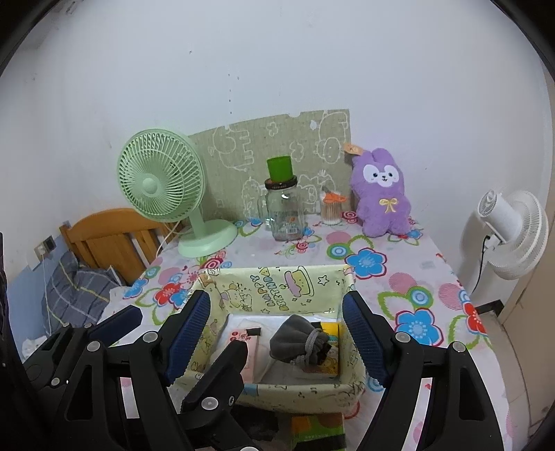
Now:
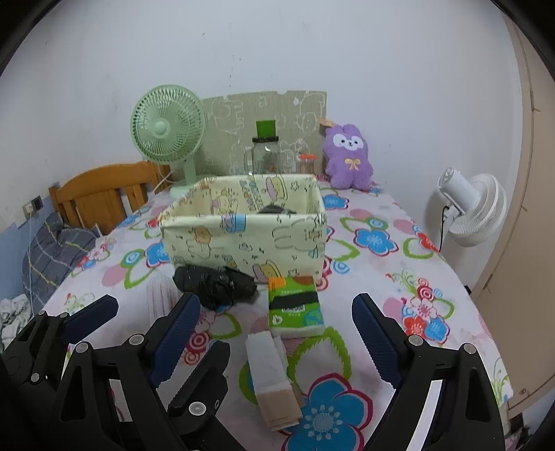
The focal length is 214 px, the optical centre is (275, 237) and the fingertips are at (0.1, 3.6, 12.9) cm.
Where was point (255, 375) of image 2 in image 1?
out of view
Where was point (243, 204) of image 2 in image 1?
[259, 300]
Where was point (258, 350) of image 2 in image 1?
out of view
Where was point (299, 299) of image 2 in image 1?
[324, 445]
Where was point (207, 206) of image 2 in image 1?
[215, 300]
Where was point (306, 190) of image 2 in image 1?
[338, 286]
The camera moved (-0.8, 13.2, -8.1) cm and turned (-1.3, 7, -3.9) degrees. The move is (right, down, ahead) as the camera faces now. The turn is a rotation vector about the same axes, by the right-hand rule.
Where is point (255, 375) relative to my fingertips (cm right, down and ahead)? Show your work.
Match in image 1: out of view, so can't triangulate
Depth ≈ 15.3 cm
Right of the camera ≈ -1.7 cm
Down from the camera ≈ 11.6 cm
Offset = (right, down, depth) − fingertips = (-1.7, 11.6, 15.3) − (0.1, 3.6, 12.9) = (-1.8, 8.0, 2.4) cm
Would the fingertips close on that exact spot? no
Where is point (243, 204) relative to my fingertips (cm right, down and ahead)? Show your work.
Match in image 1: (259, 300)
Lens distortion: small
Without the rotation = (259, 300) rotated by (1.3, -7, 3.9) degrees = (228, 294)
Disparity in y = 294 − 204 = 90 px
Pixels from centre = 294 − 237 = 57 px
Depth = (focal length × move down − pixels from centre × move ahead) ÷ disparity = (214 × 13.2 − 57 × (-8.1)) ÷ 90 = (2824.8 − (-461.7)) ÷ 90 = 3286.5 ÷ 90 = 36.5 cm
Right of the camera = (x − centre x) × depth ÷ focal length = (243 − 275) × 36.5 ÷ 214 = -5.5 cm
Down from the camera = (y − centre y) × depth ÷ focal length = (204 − 237) × 36.5 ÷ 214 = -5.6 cm
Offset = (right, down, depth) − fingertips = (-5.5, -5.6, 36.5) − (0.1, 3.6, 12.9) = (-5.6, -9.2, 23.6) cm
Would the fingertips close on that exact spot? no
